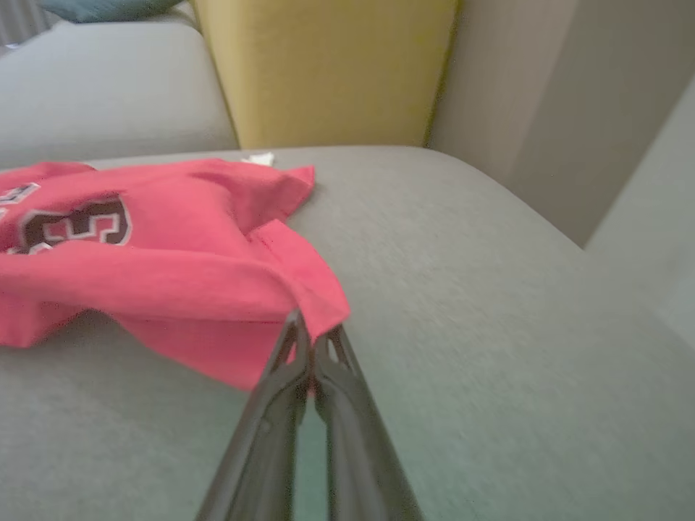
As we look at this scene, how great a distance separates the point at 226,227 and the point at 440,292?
0.151 metres

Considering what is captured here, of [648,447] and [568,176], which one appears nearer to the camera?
[648,447]

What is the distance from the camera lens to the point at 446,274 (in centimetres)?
27.1

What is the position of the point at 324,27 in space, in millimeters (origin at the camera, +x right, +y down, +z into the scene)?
(-30, -297, 475)

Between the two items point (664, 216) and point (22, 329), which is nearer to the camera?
point (22, 329)

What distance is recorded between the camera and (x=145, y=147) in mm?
530

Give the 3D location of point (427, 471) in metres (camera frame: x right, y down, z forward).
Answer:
(0.038, 0.099, 0.164)

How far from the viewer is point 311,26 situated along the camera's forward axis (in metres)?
0.470

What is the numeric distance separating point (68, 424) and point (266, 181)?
0.194 meters

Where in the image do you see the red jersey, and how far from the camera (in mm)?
(133, 275), 136 mm

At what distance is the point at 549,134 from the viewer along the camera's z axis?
19.14 inches

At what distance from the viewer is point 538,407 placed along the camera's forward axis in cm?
19.8

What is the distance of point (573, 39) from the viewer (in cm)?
42.1

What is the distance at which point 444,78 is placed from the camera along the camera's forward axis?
596 mm

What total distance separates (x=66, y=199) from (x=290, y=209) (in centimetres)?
15.9

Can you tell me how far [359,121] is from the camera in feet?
1.869

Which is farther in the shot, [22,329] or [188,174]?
[188,174]

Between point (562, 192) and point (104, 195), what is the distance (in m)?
0.588
